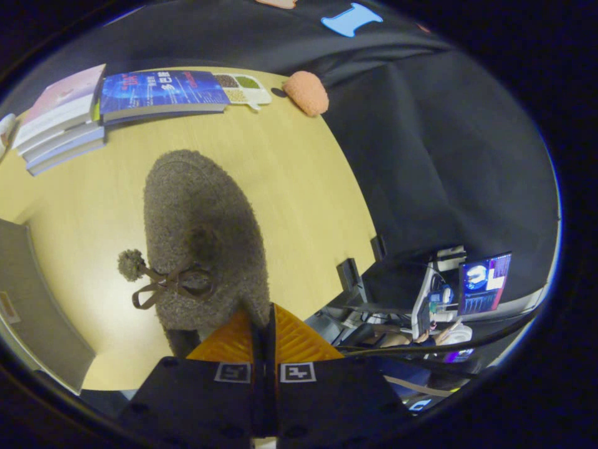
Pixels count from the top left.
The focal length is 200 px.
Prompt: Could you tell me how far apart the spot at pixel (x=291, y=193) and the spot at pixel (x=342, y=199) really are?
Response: 0.162 meters.

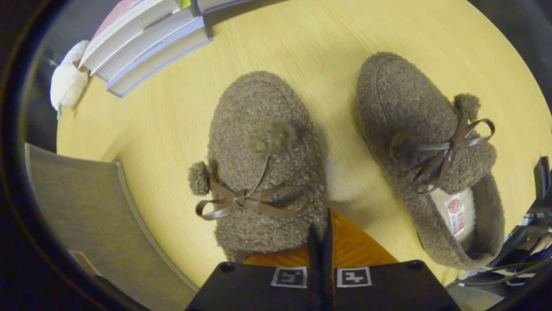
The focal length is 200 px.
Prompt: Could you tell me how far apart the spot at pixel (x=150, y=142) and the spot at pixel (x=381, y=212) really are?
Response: 0.258 meters.

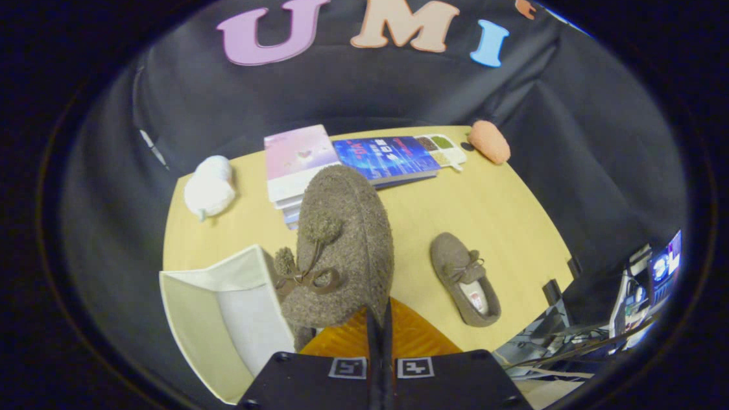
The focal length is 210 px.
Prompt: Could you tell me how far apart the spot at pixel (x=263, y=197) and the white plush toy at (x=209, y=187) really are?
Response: 0.148 meters.

